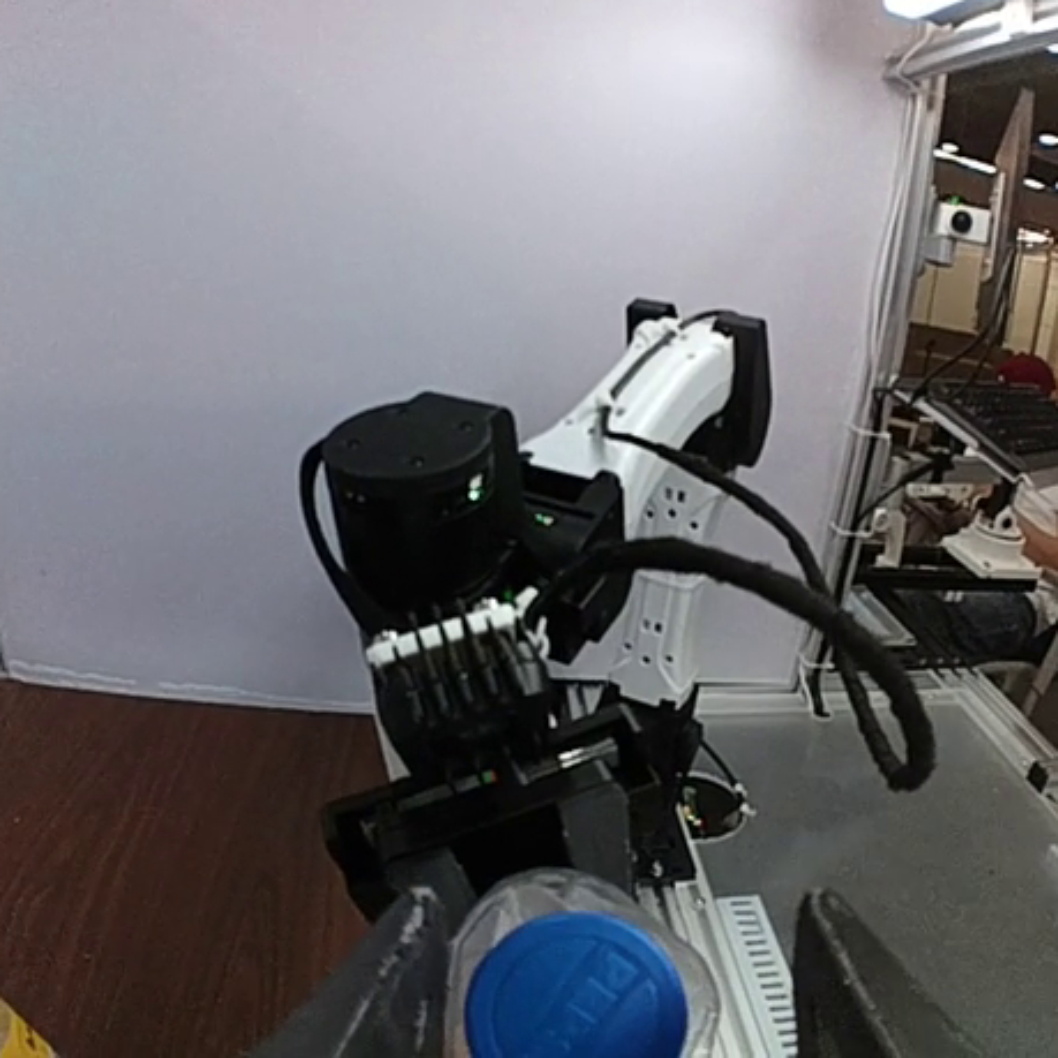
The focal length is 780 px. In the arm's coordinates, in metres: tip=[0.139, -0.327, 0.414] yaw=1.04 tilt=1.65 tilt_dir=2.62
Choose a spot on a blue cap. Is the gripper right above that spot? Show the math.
Blue cap: pixel (579, 983)
Going straight down, the gripper lands at: (621, 930)
Offset right in the image ~ -0.005 m
Offset up in the image ~ -0.006 m
Image right, in the arm's axes = (cos(yaw), sin(yaw)) = (cos(1.04), sin(1.04)) = (0.506, 0.862)
Image up, in the arm's axes = (-sin(yaw), cos(yaw)) = (-0.862, 0.506)
Move = offset right * image right + offset up * image up = -0.005 * (0.506, 0.862) + (-0.006) * (-0.862, 0.506) = (0.003, -0.007) m
Goal = tip + move = (0.139, -0.327) + (0.003, -0.007) = (0.142, -0.334) m
Length of the move = sqrt(0.003**2 + (-0.007)**2) = 0.008 m
Lined up (within 0.02 m)? 0.008 < 0.02, so yes
